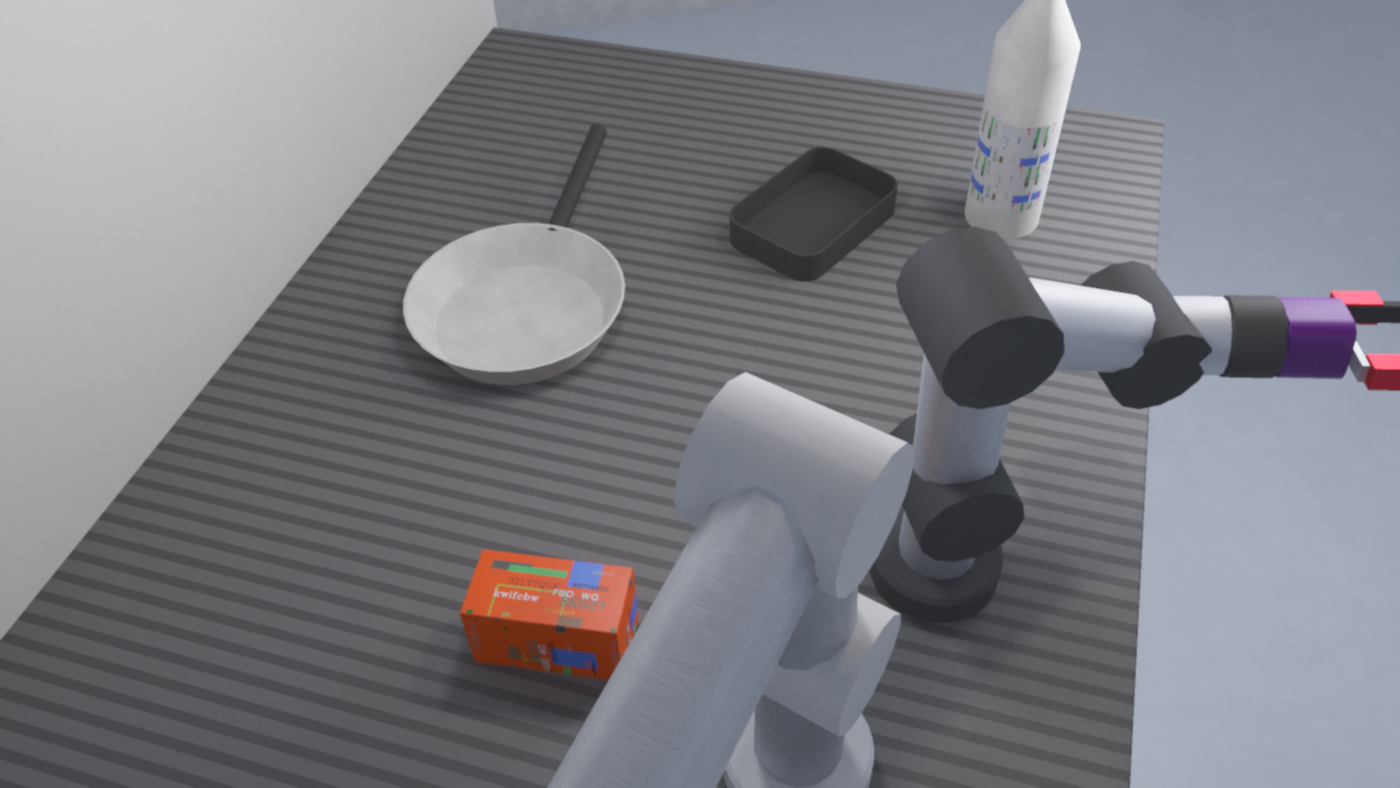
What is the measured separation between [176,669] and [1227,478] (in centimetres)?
172.5

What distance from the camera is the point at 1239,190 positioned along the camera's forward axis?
260.0 centimetres

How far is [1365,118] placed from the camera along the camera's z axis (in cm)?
277.7

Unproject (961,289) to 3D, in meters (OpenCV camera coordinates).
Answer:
(0.178, -0.071, 0.796)

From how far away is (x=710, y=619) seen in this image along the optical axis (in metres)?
0.556

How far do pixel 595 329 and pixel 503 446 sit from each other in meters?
0.184

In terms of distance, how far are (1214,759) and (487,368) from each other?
1.207 m

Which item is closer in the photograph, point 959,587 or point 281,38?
point 959,587

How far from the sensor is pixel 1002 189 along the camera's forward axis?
1.333 metres

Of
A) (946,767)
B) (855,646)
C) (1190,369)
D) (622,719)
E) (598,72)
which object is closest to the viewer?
(622,719)

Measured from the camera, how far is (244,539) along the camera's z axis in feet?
3.629

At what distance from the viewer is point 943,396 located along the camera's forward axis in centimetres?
85.7

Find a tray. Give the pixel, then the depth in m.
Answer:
[812,213], 1.418 m

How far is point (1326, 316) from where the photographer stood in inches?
38.48

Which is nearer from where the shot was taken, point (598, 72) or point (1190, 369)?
point (1190, 369)

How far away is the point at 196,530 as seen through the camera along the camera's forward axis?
3.657ft

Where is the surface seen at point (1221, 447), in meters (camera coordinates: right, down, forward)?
(0.935, 0.096, 2.094)

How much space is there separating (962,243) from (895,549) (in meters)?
0.326
